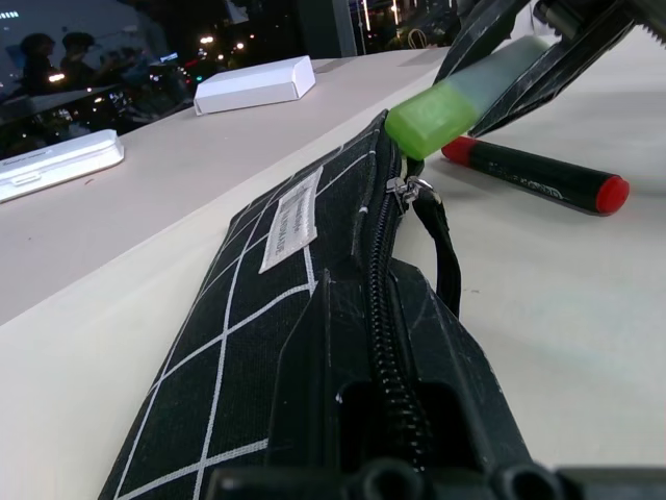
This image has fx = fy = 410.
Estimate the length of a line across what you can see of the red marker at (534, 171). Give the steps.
True span ≈ 1.9 cm
Edges: (530, 190), (539, 156)
Span in pixels = sqrt((539 - 530)^2 + (190 - 156)^2) = 35 px
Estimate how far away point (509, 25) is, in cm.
17.1
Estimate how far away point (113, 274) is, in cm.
25.0
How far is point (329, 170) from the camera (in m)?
0.168
